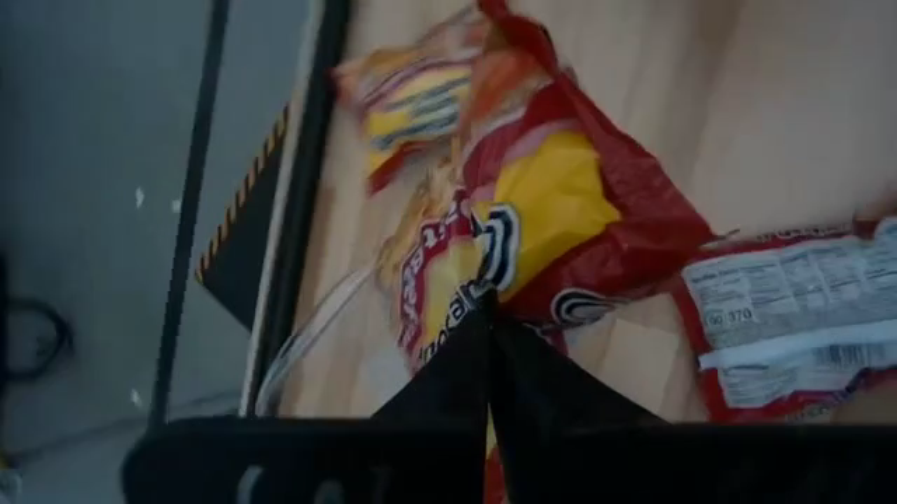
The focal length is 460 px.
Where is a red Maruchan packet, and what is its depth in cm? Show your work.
Location: (786, 294)
Opposite edges: (781, 233), (805, 414)
Span in the image = sqrt((805 - 781)**2 + (414 - 233)**2) = 183 px
True span ~ 10.9 cm
Distance = focal length * true span / span in the image = 460 * 10.9 / 183 = 27.4 cm
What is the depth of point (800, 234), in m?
0.264
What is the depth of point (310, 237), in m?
0.386
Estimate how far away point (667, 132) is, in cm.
29.9
